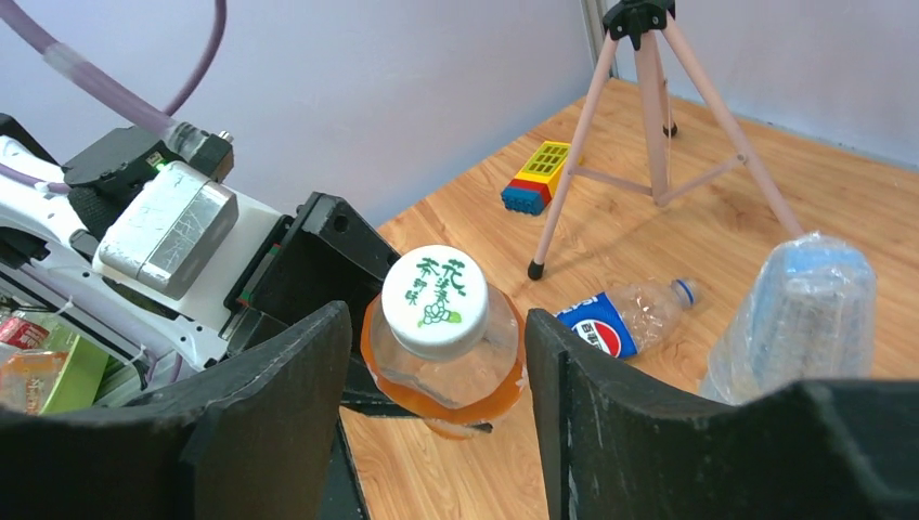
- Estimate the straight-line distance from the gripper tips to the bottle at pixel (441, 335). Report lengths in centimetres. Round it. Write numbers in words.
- Three centimetres
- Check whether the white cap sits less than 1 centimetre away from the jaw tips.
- No
